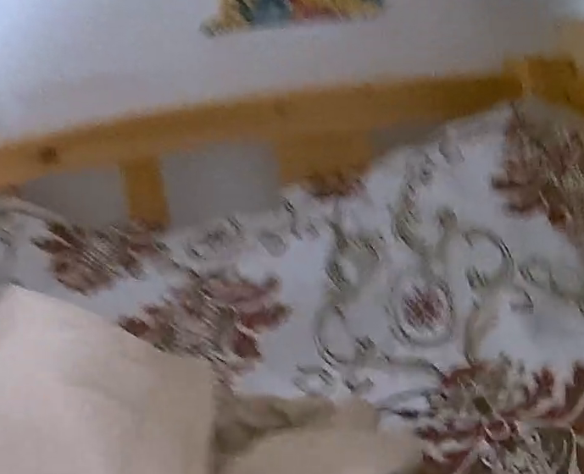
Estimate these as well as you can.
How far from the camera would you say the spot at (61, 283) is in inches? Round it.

27 inches.

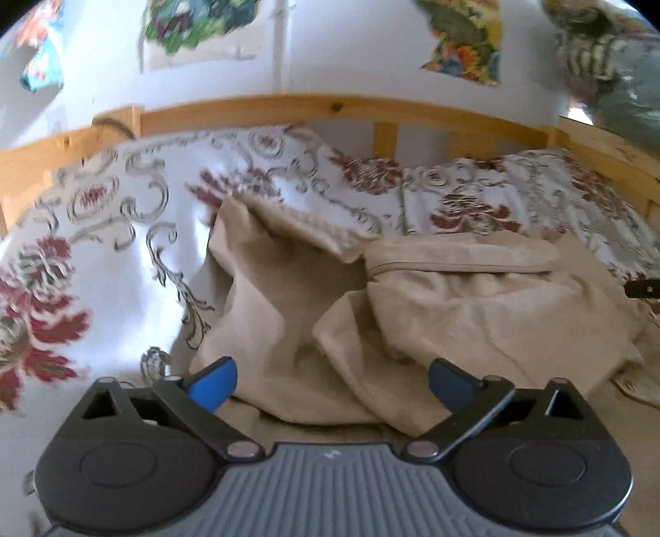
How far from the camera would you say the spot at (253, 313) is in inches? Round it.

9 inches.

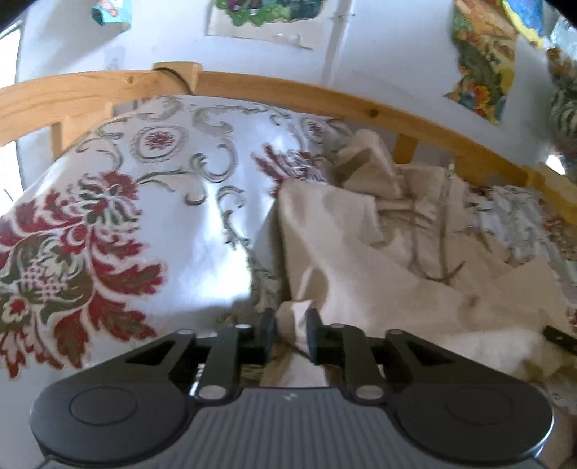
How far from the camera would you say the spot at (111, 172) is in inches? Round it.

8 inches.

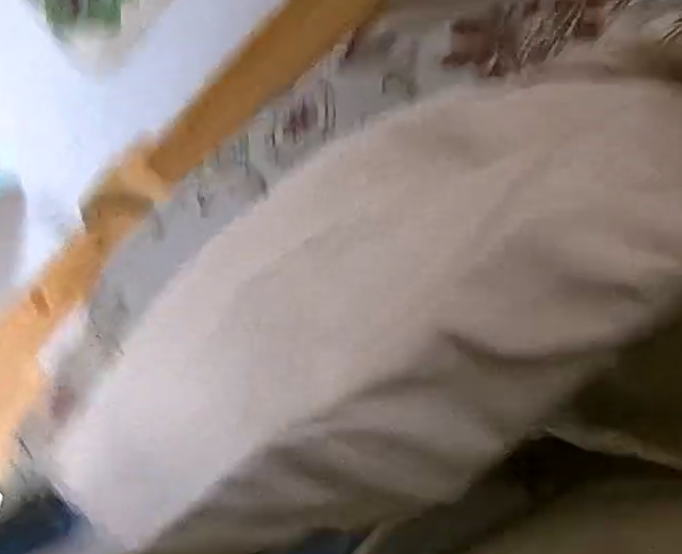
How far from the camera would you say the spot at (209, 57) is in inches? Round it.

32 inches.

